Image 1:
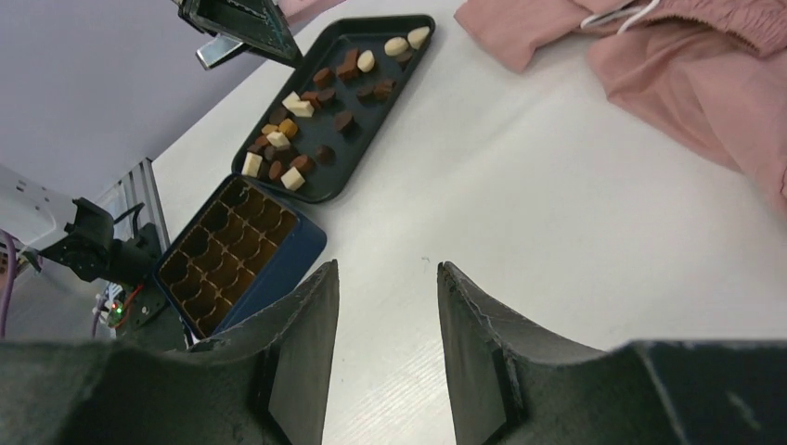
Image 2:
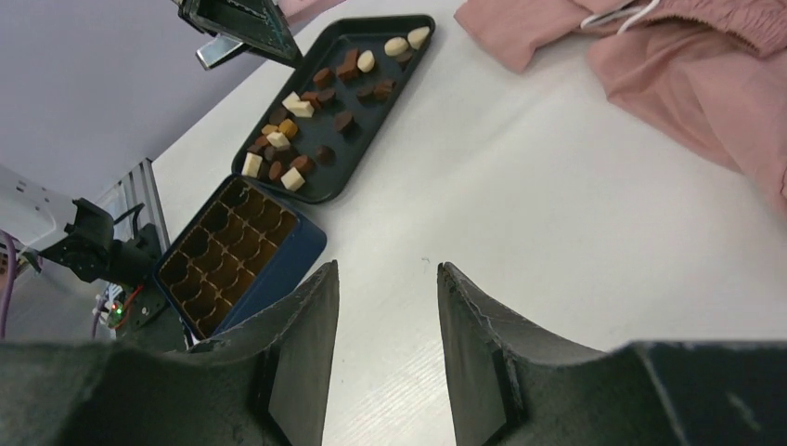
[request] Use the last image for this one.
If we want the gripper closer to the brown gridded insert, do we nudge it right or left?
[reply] left
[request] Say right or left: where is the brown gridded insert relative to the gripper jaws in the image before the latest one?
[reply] left
